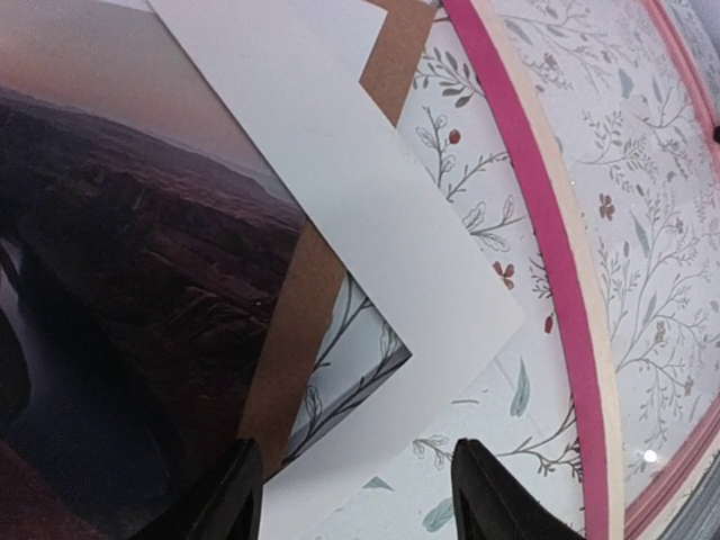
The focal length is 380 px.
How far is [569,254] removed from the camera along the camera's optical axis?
0.505 feet

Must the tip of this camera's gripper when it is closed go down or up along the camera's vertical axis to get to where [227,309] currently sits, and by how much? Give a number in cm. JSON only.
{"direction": "up", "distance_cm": 3.7}

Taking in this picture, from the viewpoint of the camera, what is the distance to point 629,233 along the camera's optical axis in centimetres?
19.2

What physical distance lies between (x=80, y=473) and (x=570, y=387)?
0.705 feet

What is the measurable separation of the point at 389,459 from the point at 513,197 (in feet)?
0.410

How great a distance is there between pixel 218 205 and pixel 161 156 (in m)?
0.028

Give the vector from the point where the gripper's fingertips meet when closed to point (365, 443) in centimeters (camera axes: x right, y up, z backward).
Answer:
(0.3, -1.4, -3.8)

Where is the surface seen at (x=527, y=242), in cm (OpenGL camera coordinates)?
(7.8, 1.0, -16.4)

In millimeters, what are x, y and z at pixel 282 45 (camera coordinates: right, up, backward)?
(-29, 88, -135)

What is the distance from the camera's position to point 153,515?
0.336ft

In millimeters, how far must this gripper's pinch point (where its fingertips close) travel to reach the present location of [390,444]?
45

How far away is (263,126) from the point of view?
129 mm

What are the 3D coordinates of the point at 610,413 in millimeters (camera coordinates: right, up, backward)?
(126, -74, -152)

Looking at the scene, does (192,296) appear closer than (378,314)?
Yes

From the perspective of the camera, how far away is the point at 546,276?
166mm

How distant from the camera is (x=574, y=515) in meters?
0.160

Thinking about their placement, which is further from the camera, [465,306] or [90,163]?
[465,306]

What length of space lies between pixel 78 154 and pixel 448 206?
0.468 ft

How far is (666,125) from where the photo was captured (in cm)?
23.1

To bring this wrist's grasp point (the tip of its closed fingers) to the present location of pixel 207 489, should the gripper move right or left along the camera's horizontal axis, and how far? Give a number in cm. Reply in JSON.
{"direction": "left", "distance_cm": 3.1}

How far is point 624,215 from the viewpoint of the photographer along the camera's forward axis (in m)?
0.193

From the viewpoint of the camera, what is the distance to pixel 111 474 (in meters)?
0.100

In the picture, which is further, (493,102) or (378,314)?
(493,102)

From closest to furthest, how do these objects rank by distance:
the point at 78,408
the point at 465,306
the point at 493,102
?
the point at 78,408 < the point at 465,306 < the point at 493,102

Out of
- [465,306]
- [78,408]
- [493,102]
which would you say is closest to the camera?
[78,408]

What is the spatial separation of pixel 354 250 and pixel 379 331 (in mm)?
31
